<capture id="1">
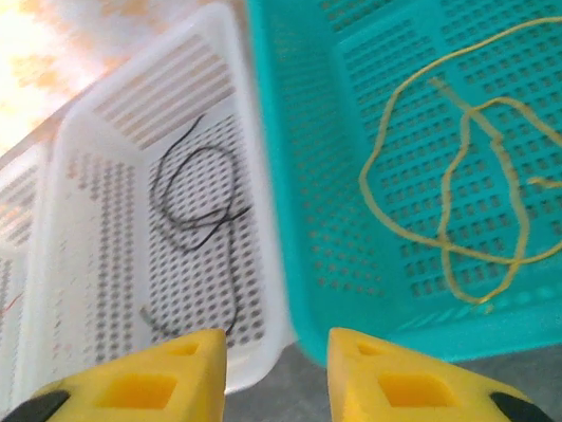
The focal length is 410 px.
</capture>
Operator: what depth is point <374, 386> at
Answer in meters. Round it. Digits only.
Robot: 0.07
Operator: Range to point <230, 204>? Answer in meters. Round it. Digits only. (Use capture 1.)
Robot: 0.42
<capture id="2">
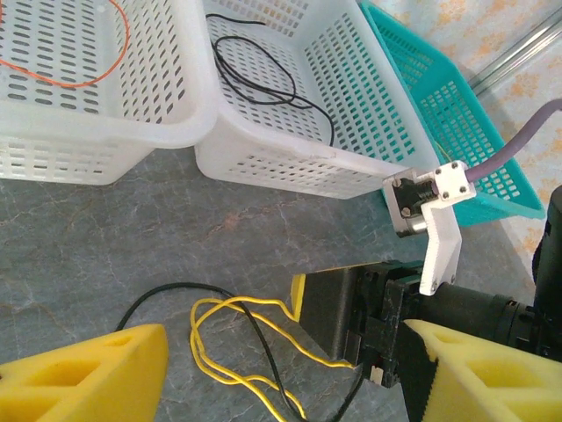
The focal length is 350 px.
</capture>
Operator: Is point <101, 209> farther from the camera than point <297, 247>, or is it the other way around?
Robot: point <297, 247>
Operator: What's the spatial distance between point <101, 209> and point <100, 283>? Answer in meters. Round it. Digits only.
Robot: 0.06
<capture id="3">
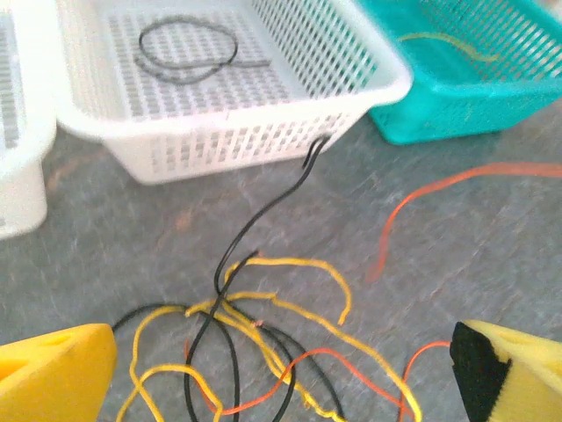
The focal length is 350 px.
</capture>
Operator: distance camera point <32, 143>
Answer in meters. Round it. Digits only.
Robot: 0.17
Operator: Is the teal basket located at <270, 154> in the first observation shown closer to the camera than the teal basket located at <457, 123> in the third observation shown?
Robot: yes
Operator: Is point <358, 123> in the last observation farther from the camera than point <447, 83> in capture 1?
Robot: yes
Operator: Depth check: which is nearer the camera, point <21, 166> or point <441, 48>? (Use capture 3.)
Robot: point <21, 166>
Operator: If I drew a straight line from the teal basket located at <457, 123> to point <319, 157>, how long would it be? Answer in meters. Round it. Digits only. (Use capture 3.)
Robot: 0.15
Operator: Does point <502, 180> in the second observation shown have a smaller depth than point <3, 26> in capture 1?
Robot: no
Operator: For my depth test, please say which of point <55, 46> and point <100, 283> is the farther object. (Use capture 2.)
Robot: point <55, 46>
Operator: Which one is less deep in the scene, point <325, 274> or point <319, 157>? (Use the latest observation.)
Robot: point <325, 274>
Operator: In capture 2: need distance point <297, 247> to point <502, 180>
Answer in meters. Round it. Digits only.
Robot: 0.40
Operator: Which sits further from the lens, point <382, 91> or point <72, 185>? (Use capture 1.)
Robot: point <72, 185>
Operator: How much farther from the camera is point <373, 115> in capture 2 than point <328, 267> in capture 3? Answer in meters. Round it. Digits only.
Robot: 0.13
